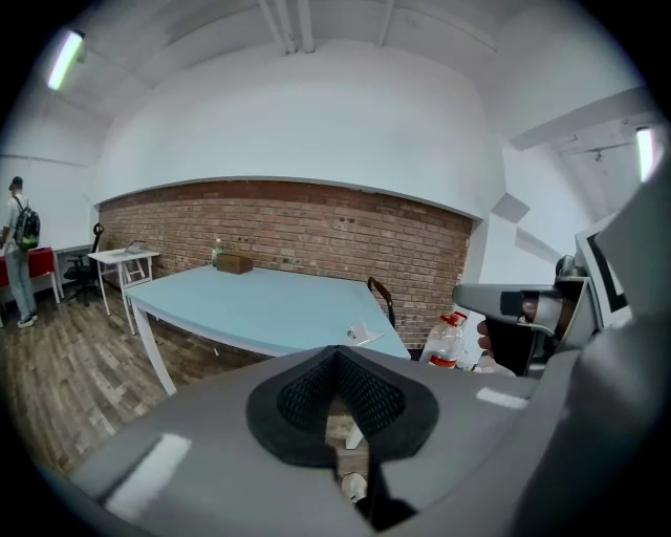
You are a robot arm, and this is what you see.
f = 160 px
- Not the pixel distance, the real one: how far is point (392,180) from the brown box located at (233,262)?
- ~1.137 m
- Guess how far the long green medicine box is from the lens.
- The camera can't see the long green medicine box from here.
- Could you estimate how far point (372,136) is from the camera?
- ~0.857 m
